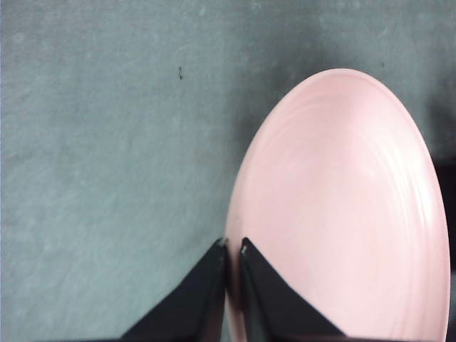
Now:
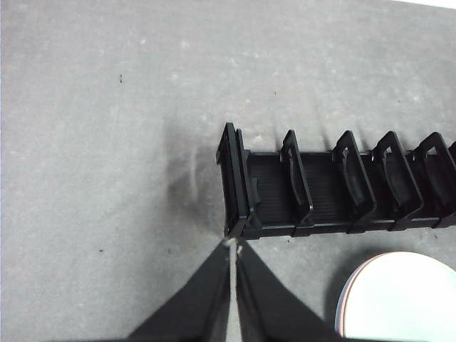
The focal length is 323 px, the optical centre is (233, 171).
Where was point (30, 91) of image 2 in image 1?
[88, 104]
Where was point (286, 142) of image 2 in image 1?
hidden
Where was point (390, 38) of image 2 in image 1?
out of view
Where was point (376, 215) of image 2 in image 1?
out of view
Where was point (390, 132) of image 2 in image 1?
out of view
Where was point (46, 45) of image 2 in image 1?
[96, 37]
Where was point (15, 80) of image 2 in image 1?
[72, 91]
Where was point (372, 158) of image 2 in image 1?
out of view
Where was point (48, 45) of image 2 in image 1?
[98, 38]
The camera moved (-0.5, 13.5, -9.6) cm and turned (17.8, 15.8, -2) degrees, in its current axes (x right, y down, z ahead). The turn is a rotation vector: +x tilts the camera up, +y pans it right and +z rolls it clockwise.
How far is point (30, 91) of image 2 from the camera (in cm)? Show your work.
In image 1: (88, 104)
Lens distortion: small
With the camera's turn undone = (88, 104) rotated by (-17.8, -15.8, 2) degrees = (-32, 196)
Parallax in y = 196 - 91 = 105 px
Pixels from centre = 196 - 171 = 25 px
Depth = (focal length * move down - pixels from centre * move ahead) / parallax = (323 * 13.5 - 25 * (-9.6)) / 105 = (4360.5 - (-240)) / 105 = 4600.5 / 105 = 43.8 cm
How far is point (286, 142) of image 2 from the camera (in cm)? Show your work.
In image 1: hidden, so can't triangulate
Estimated depth: about 41.5 cm
